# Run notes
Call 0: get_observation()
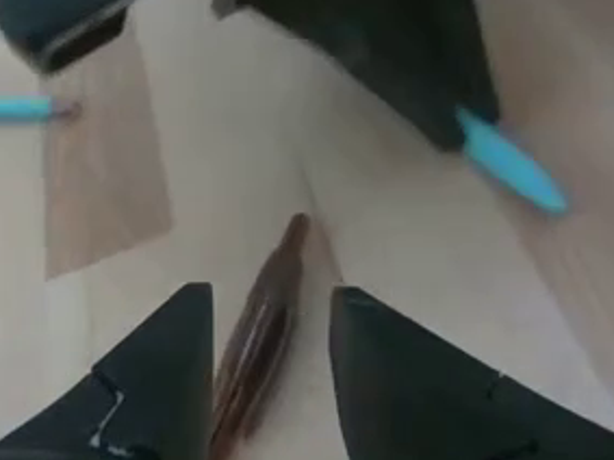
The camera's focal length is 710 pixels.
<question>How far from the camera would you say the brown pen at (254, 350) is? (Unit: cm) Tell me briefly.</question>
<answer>I'd say 18.2cm.</answer>
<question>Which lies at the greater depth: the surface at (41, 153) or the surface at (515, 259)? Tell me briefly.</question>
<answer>The surface at (41, 153) is the farther one.</answer>
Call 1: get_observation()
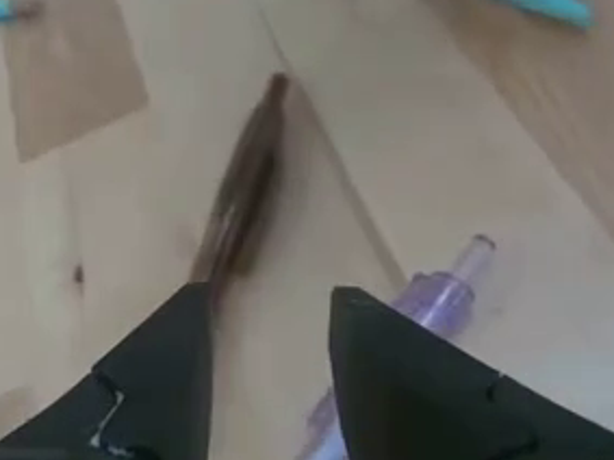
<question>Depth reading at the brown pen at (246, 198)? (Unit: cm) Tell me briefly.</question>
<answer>The brown pen at (246, 198) sits about 18.4cm away.</answer>
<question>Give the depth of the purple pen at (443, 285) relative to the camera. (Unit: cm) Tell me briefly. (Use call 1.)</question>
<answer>Around 16.5cm.</answer>
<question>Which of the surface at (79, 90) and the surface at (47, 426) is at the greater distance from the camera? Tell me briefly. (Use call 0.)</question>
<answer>The surface at (79, 90) is deeper.</answer>
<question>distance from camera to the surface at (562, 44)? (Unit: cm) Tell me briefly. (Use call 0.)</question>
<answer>It's roughly 21.2cm from the lens.</answer>
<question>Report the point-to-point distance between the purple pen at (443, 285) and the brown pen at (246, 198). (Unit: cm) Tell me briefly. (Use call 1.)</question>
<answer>I'd say 5.4cm.</answer>
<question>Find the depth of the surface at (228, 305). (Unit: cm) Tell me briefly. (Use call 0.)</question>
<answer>Close to 19.6cm.</answer>
